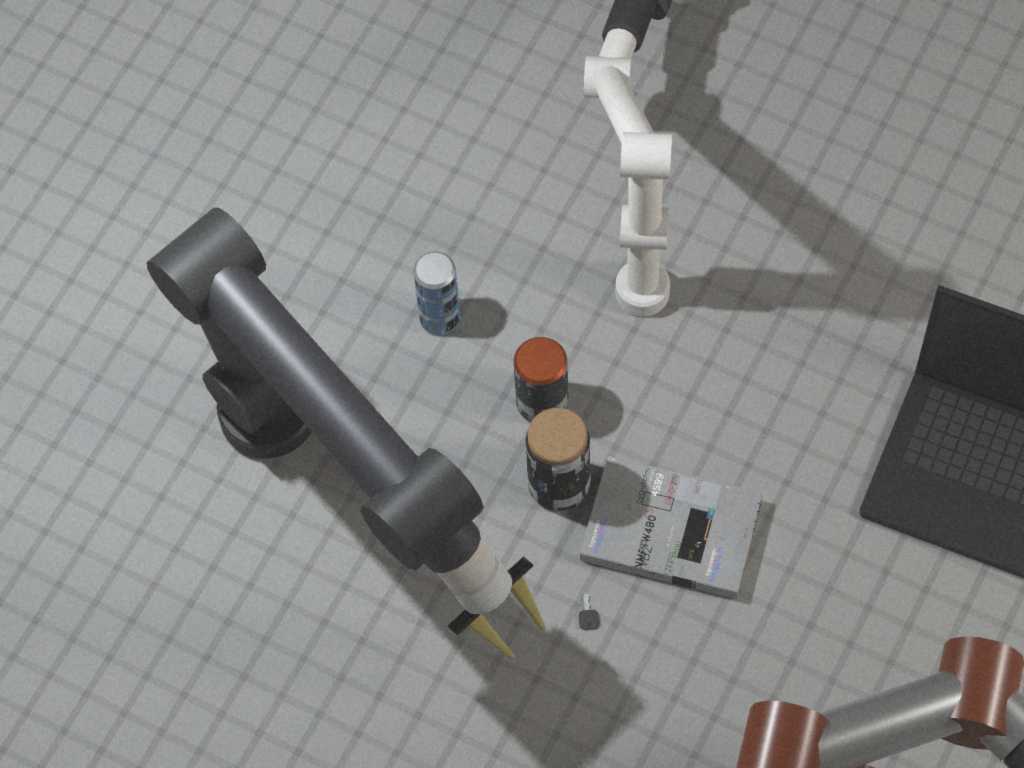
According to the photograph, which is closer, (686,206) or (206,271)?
(206,271)

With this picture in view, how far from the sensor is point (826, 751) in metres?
2.830

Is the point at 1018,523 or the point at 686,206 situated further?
the point at 686,206

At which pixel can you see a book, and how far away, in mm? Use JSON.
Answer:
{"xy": [671, 527], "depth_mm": 3275}

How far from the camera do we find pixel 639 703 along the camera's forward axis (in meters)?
3.202

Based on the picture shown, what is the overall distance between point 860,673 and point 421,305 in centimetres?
71.3

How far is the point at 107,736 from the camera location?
3204mm

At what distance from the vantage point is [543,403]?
3307 mm

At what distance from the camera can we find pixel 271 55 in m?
3.622

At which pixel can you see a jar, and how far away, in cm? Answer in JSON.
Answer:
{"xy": [558, 459], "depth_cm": 318.4}

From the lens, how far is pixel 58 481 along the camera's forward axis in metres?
3.353

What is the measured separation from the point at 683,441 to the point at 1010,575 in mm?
435

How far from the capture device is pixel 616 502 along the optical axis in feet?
10.801

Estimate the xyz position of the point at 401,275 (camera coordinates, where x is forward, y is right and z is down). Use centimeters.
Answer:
(346.7, -14.3, -14.1)

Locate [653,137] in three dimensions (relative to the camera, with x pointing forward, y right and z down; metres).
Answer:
(3.095, 0.164, -0.286)

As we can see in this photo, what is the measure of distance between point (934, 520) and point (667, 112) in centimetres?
67.6

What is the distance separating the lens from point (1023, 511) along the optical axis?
3.283 m

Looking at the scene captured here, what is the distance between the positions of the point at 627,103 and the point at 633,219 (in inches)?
5.55

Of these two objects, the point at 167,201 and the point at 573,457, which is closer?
the point at 573,457
